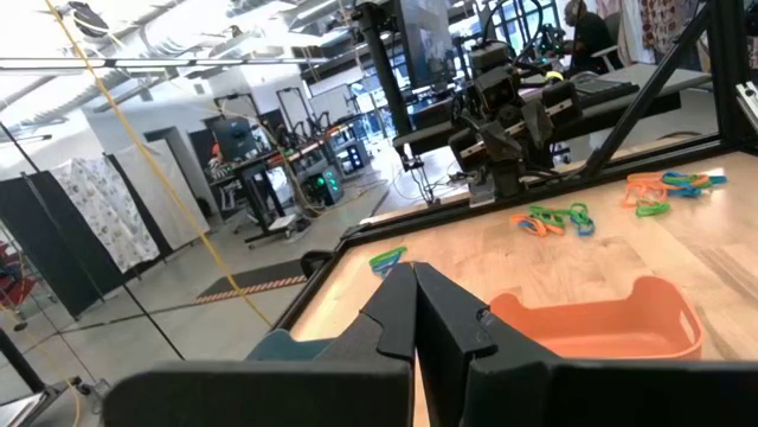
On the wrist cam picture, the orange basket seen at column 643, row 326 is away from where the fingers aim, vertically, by 14.8 cm down.
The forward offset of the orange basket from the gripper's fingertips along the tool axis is 18.5 cm.
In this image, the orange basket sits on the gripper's right.
